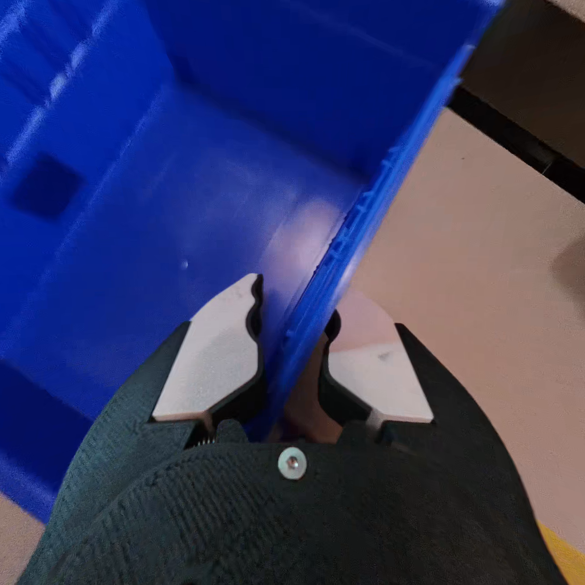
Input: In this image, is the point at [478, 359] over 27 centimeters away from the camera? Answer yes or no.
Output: No.
